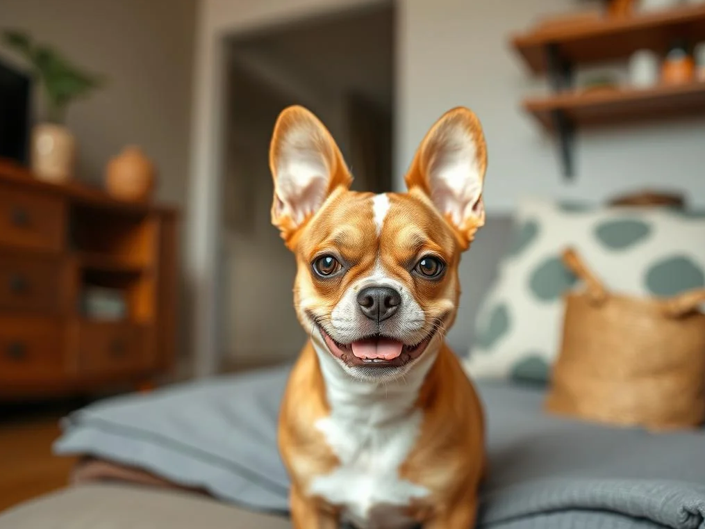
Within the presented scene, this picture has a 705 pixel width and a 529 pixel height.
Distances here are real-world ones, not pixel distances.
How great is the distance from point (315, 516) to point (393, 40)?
402 cm

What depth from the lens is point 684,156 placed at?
7.02ft

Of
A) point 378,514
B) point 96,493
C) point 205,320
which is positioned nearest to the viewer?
point 378,514

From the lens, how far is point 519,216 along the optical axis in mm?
1502

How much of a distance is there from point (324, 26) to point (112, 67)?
1568 mm

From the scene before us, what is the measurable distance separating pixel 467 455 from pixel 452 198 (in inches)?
10.0

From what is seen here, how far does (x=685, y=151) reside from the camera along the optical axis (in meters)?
2.14

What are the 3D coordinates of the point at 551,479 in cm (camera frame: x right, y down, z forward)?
(22, 24, 67)

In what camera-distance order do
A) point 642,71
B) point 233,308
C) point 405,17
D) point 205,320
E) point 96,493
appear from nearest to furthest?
point 96,493 → point 642,71 → point 405,17 → point 205,320 → point 233,308

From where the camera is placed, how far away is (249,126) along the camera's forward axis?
4.68 m

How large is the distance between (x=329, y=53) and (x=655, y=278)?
3779 mm

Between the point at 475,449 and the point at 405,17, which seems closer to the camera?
the point at 475,449

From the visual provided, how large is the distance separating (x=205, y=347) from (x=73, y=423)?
2.51 metres

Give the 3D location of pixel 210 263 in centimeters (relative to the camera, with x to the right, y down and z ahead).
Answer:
(-83, 0, 346)

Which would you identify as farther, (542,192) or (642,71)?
(542,192)

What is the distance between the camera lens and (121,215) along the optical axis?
2658 millimetres

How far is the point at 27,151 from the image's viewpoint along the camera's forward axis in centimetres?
229

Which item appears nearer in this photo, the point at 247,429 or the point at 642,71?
the point at 247,429

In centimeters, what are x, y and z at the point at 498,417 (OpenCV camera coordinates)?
(25, 26, 101)

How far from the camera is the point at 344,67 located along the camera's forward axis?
4.77m

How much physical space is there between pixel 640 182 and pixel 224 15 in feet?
8.33

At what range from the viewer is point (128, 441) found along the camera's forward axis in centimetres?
90

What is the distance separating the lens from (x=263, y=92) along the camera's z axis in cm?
463
